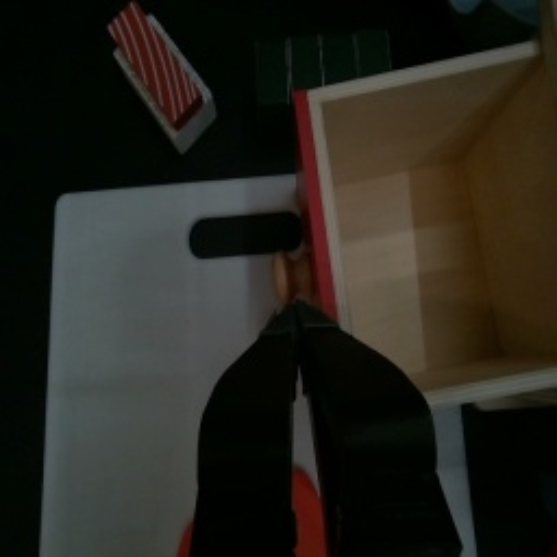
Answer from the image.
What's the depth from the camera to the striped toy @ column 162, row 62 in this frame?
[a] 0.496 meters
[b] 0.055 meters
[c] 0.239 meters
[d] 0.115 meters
[c] 0.239 meters

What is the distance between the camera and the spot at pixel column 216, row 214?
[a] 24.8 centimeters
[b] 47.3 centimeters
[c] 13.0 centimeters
[a] 24.8 centimeters

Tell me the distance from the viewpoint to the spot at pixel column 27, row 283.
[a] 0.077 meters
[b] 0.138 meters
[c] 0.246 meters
[c] 0.246 meters

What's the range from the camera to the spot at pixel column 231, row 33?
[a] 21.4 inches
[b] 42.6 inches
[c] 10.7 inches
[c] 10.7 inches

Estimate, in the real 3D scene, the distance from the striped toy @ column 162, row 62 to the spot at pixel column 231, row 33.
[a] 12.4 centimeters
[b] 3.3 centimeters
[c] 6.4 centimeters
[c] 6.4 centimeters

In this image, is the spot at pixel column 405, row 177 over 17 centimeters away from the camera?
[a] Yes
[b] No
[a] Yes

